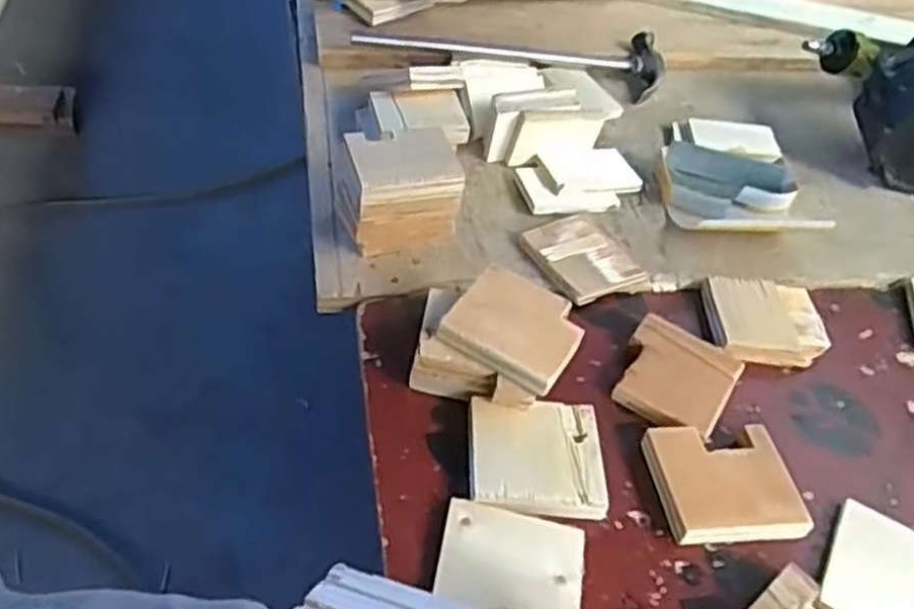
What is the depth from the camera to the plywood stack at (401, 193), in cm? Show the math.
Edge pixels: (404, 131), (404, 252)
Actual size across the view: about 11.1 cm
Size in pixels = 252 - 131 = 121 px
Focal length: about 790 px
Distance = focal length * actual size / size in pixels = 790 * 11.1 / 121 = 72.5 cm
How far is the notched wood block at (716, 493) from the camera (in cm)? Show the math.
Edge pixels: (645, 431), (812, 530)
Actual size across the view: about 13.8 cm
Size in pixels = sqrt((812 - 645)^2 + (530 - 431)^2) = 194 px
Distance = focal length * actual size / size in pixels = 790 * 13.8 / 194 = 56.2 cm
